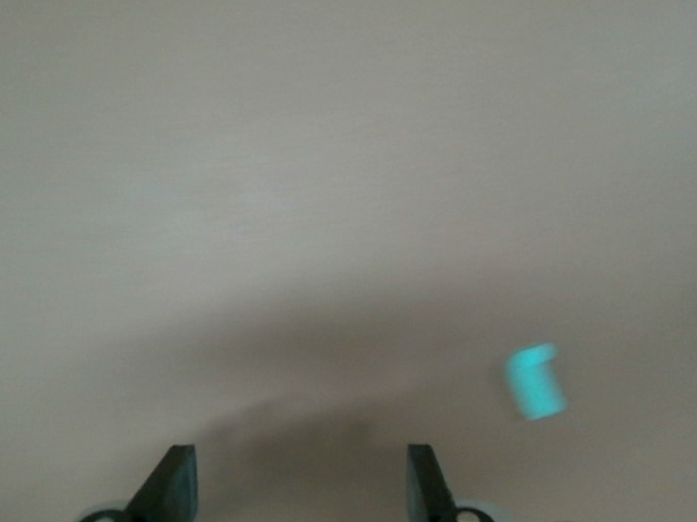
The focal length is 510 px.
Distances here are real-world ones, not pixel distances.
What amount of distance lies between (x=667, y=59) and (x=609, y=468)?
0.201m

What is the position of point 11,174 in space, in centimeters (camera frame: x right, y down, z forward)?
(-14.6, -3.7, 21.6)

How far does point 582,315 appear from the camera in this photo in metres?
0.248

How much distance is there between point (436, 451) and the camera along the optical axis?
23.8 cm

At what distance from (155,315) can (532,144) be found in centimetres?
19.1

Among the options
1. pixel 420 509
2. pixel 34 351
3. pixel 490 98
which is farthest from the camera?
pixel 490 98

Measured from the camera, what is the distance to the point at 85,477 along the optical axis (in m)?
0.218

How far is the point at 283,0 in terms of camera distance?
0.231 meters

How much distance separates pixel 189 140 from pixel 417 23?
118 millimetres

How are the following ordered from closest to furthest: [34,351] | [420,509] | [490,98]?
1. [420,509]
2. [34,351]
3. [490,98]

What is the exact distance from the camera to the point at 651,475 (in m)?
0.251

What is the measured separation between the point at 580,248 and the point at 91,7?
0.814ft

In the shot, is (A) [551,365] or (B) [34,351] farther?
(A) [551,365]

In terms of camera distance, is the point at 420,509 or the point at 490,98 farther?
the point at 490,98

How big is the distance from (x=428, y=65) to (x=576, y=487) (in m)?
0.213

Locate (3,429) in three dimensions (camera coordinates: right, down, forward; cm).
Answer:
(-15.0, 7.3, 21.4)

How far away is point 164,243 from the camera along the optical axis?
0.224 metres

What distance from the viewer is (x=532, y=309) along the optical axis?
245mm

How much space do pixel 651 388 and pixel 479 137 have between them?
149 mm

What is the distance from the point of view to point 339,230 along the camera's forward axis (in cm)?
23.4

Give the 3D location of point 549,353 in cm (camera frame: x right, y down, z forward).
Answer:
(9.6, 4.5, 24.6)

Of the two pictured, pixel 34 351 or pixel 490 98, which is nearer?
pixel 34 351

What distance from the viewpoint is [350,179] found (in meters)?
0.234
